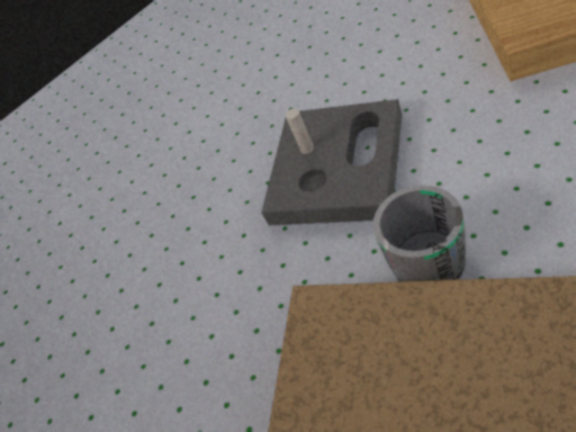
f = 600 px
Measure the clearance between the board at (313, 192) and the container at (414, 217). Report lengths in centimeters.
1.4
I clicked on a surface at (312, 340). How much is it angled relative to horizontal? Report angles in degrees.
0
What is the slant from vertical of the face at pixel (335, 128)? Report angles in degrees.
90
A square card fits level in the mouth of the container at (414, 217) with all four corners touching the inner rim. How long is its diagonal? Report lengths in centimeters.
3.1
